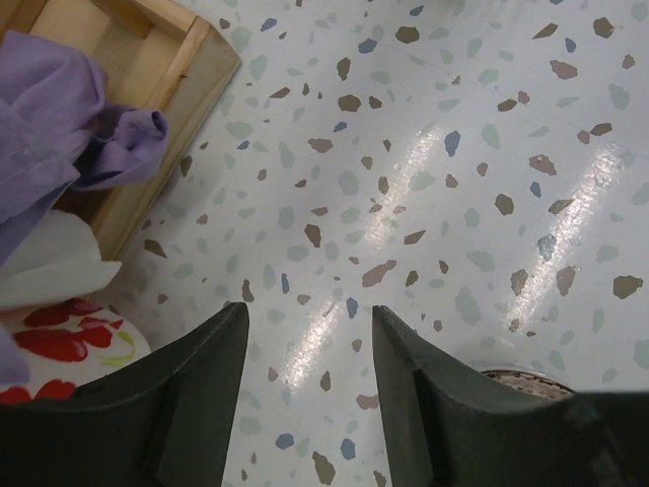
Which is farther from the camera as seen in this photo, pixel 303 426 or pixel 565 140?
pixel 303 426

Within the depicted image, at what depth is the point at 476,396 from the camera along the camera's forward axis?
69 millimetres

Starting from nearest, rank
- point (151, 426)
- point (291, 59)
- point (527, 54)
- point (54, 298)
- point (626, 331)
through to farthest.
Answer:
point (151, 426), point (54, 298), point (626, 331), point (527, 54), point (291, 59)

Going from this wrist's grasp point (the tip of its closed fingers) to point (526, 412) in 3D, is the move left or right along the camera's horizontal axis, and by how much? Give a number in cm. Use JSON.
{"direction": "right", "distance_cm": 2.9}

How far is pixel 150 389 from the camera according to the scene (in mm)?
72

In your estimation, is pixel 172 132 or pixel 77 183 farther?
pixel 172 132

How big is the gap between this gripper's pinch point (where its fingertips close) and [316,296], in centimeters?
17.0

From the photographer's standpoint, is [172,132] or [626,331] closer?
[626,331]

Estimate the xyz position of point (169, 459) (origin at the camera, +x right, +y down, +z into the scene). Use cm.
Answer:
(-3.1, 4.1, 7.5)

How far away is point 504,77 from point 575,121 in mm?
61

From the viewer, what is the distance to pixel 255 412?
12.67 inches

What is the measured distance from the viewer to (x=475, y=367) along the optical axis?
0.288m

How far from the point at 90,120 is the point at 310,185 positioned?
0.556 ft

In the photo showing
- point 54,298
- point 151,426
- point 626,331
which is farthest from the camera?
point 626,331

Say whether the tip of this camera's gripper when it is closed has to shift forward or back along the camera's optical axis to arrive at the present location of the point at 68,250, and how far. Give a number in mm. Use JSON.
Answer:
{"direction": "forward", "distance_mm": 76}

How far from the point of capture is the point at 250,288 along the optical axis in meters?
0.330

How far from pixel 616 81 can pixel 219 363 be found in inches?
12.91

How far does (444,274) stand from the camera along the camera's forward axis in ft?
0.974

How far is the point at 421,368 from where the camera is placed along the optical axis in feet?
0.283

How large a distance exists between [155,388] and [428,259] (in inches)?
9.92

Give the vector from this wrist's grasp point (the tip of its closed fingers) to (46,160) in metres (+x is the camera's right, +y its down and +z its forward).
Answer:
(-0.109, -0.060, 0.013)

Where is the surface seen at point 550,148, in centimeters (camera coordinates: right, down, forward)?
(16.1, -7.2, 28.7)

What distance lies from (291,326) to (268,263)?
55 mm

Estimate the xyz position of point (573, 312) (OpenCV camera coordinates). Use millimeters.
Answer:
(171, 47, 276)

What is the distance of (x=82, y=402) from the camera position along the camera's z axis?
0.201 ft

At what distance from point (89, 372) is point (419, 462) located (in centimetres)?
22.6

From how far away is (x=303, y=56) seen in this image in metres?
0.334
